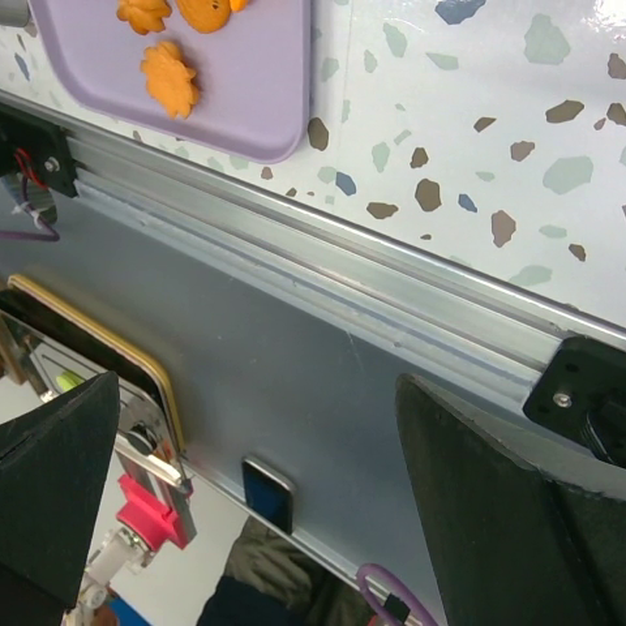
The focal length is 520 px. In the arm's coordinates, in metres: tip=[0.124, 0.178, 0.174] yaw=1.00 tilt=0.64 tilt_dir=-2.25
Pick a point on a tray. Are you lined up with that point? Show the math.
Tray: pixel (252, 64)
Where the gripper would land if lowered straight down: (468, 152)
Offset right in the image: about -0.125 m
Offset up in the image: about 0.014 m
Image right, in the arm's axes = (cos(yaw), sin(yaw)) = (cos(1.00), sin(1.00)) = (0.540, 0.841)
Image up, in the arm's axes = (-sin(yaw), cos(yaw)) = (-0.841, 0.540)
Move = offset right * image right + offset up * image up = -0.125 * (0.540, 0.841) + 0.014 * (-0.841, 0.540) = (-0.079, -0.098) m
Target = tip + move = (0.124, 0.178) + (-0.079, -0.098) = (0.045, 0.080) m
Length of the move = sqrt((-0.079)^2 + (-0.098)^2) = 0.126 m
Lined up (within 0.02 m)? 0.126 >= 0.02, so no
